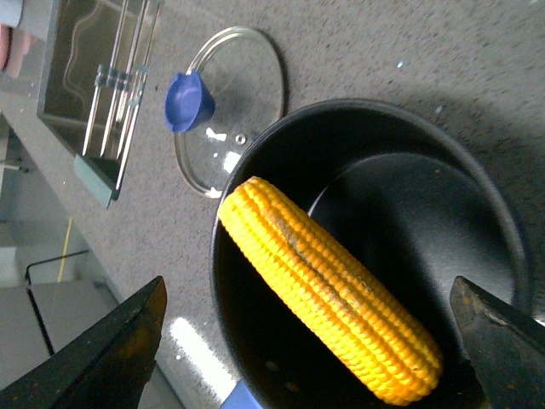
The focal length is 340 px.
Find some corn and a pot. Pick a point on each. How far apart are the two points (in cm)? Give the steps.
Corn: at (387, 348), depth ≈ 17.1 cm
Pot: at (396, 191), depth ≈ 21.9 cm
Offset across the image ≈ 8.5 cm
Depth offset = 21.9 − 17.1 = 4.8 cm
Straight-line distance = √(offset across the image² + depth offset²) = √(8.5² + 4.8²) = 9.8 cm
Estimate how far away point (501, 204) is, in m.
0.111
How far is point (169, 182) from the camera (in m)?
0.422
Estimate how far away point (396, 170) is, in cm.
21.9
